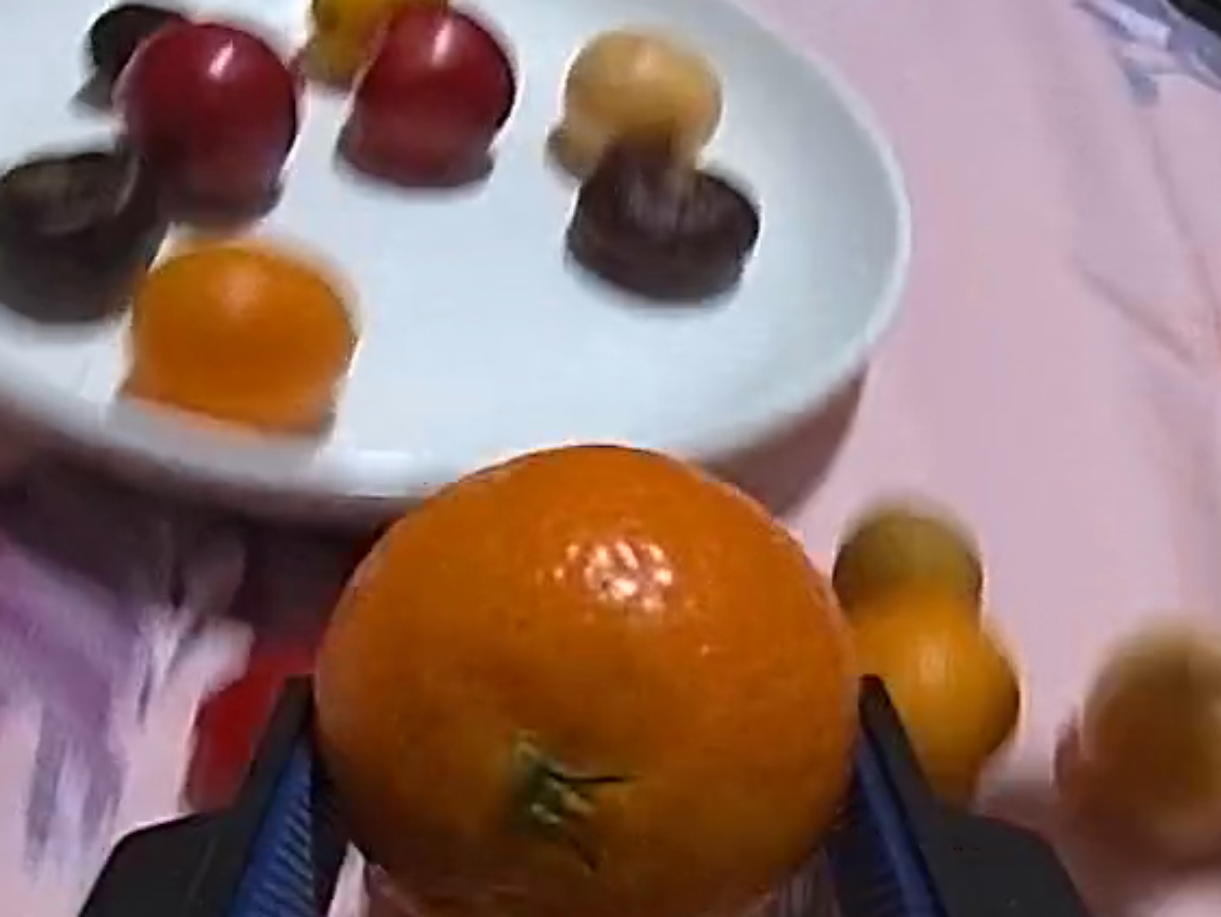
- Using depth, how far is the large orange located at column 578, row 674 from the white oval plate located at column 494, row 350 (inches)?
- roughly 7.5 inches
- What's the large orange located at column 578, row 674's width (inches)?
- roughly 1.6 inches
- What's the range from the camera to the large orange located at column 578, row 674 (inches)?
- roughly 3.6 inches
